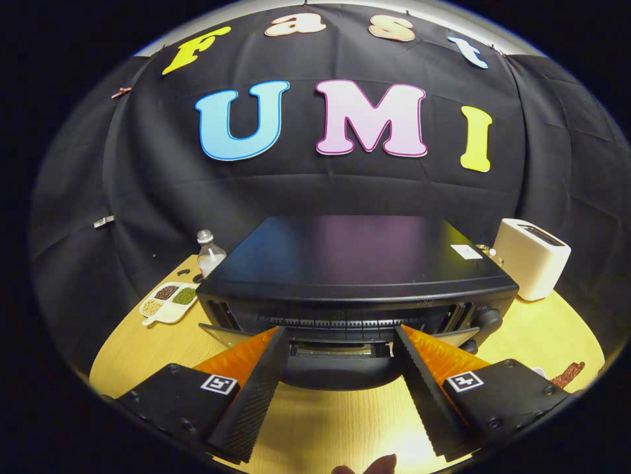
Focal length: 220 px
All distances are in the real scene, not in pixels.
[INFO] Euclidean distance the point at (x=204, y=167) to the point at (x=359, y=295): 72 cm
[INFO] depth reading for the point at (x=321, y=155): 63 cm
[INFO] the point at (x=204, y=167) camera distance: 64 cm
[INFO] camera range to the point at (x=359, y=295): 17 cm
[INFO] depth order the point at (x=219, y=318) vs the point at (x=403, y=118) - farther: the point at (x=403, y=118)
